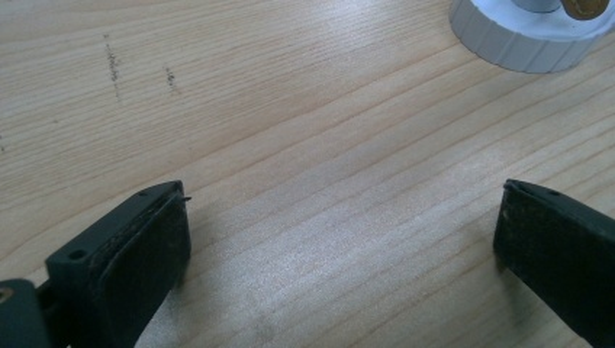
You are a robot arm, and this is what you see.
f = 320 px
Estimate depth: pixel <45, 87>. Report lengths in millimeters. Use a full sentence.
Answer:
Relative to the camera, pixel <45, 87> sits at a depth of 124 millimeters.
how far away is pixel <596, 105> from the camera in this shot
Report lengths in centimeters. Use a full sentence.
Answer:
Along the camera's viewing axis, pixel <596, 105> is 11.9 centimeters out.
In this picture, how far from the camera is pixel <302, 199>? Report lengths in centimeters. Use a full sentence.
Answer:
From where the picture was taken, pixel <302, 199> is about 10.3 centimeters away.
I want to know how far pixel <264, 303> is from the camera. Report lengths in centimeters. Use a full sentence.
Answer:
The estimated depth of pixel <264, 303> from the camera is 8.9 centimeters.
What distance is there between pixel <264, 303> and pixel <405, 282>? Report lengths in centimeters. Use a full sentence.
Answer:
The vector from pixel <264, 303> to pixel <405, 282> has a length of 4.1 centimeters.
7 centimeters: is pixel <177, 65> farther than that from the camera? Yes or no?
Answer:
Yes.
